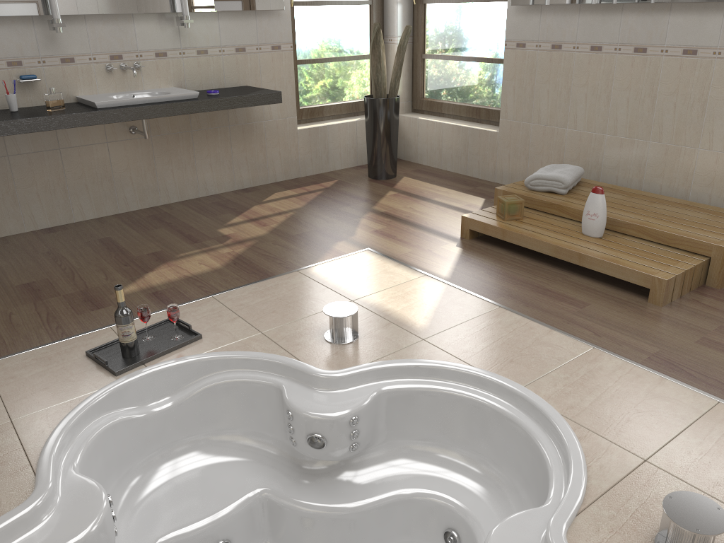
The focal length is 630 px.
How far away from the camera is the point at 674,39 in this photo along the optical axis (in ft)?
12.0

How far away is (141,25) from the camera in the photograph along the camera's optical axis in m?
4.14

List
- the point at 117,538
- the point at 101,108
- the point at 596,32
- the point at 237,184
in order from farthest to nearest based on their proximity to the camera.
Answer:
the point at 237,184 > the point at 596,32 > the point at 101,108 > the point at 117,538

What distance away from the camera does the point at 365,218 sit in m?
4.22

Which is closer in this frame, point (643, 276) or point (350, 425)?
point (350, 425)

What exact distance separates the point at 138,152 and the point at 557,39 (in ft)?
9.77

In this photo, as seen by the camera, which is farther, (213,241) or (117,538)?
(213,241)

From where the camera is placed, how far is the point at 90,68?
4.03m

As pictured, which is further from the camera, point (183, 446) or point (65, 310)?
point (65, 310)

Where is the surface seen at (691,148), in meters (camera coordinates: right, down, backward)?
(1.96, -0.74, -3.74)

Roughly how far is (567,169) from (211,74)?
2.58 m

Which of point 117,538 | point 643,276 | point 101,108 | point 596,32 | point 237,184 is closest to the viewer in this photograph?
point 117,538

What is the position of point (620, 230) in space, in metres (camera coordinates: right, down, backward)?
(1.41, -0.23, -3.42)

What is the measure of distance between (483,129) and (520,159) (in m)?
0.42

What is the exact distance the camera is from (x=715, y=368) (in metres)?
2.42

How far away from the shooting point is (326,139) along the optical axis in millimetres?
5324

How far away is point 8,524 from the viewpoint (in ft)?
5.67

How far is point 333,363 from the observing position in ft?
8.21

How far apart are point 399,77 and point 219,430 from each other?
128 inches

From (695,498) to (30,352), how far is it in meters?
2.48

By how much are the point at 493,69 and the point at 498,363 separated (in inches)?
126

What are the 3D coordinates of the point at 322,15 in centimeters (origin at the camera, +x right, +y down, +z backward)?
(-33, -211, -516)

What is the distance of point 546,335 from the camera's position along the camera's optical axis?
2685mm
